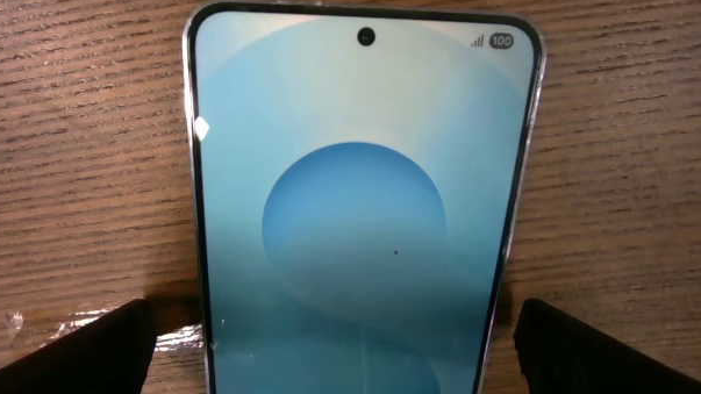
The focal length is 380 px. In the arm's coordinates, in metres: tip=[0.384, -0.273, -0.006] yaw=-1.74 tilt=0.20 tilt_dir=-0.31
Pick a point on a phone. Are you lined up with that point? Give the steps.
Phone: at (363, 104)
Going straight down, the gripper lands at: (335, 319)
Error right in the picture ≈ 0.005 m
Error up in the picture ≈ 0.054 m
Picture right, in the arm's axes = (cos(yaw), sin(yaw)) = (cos(-1.74), sin(-1.74)) = (-0.168, -0.986)
Picture up, in the arm's axes = (-sin(yaw), cos(yaw)) = (0.986, -0.168)
Move = error right × picture right + error up × picture up = 0.005 × (-0.168, -0.986) + 0.054 × (0.986, -0.168) = (0.052, -0.014) m
Goal = tip + move = (0.384, -0.273) + (0.052, -0.014) = (0.436, -0.287) m
Length of the move = √(0.052² + (-0.014)²) = 0.054 m
Lined up (within 0.02 m)? 0.054 ≥ 0.02, so no
